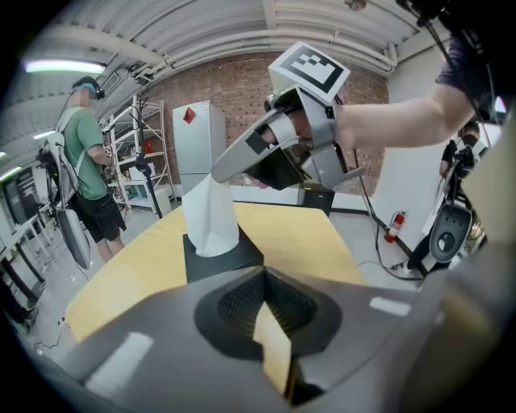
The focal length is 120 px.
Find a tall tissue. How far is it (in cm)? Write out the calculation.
Position in the image: (212, 227)
Endpoints: (185, 220), (234, 211)
Span in the image = √((234 - 185)² + (220 - 211)²) = 50 px
Real span ≈ 6.9 cm
Depth = focal length · real span / span in the image = 120 · 6.9 / 50 = 16.6 cm
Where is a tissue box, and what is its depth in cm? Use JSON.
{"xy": [244, 256], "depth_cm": 17.2}
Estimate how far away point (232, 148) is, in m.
0.113
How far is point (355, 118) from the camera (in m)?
0.101
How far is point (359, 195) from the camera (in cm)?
172.6
